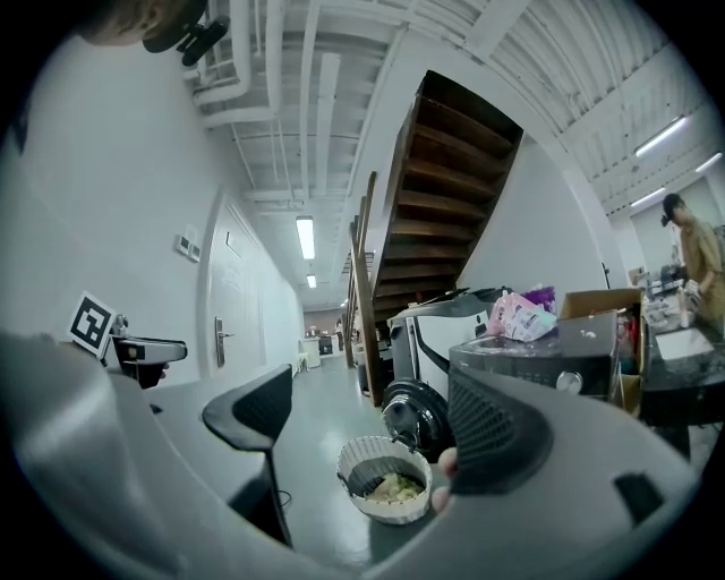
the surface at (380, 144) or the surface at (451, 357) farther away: the surface at (380, 144)
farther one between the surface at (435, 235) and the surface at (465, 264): the surface at (465, 264)
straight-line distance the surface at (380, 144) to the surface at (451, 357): 155 centimetres
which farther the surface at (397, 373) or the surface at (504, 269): the surface at (504, 269)
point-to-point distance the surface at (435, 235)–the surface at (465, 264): 76 centimetres
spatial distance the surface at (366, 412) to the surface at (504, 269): 216 centimetres
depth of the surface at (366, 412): 163 centimetres
